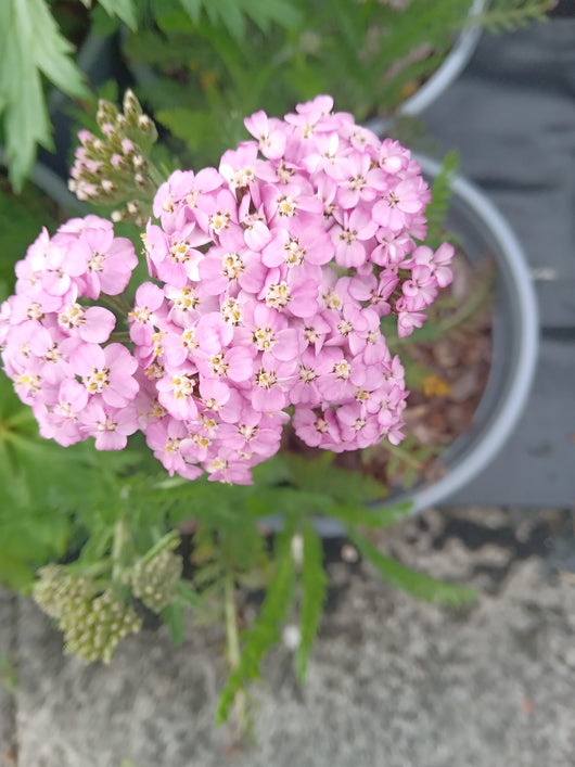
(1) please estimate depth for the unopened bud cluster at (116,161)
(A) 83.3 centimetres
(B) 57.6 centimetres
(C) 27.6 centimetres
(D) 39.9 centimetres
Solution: C
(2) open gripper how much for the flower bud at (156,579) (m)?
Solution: 0.015 metres
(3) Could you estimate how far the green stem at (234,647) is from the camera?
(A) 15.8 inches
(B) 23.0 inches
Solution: A
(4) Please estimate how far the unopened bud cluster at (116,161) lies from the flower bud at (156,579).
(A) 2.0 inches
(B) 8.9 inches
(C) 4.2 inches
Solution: C
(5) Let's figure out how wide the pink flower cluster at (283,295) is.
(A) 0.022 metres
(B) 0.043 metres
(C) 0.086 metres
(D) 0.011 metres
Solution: C
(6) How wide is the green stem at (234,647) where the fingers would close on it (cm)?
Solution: 0.4 centimetres
